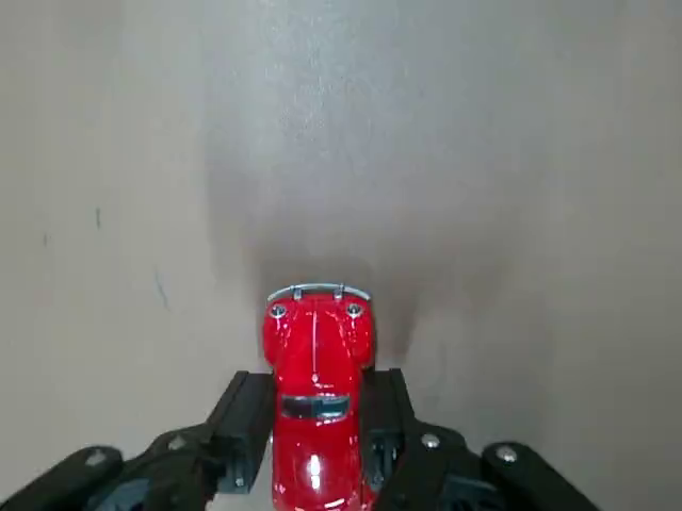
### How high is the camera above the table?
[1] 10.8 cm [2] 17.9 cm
[2]

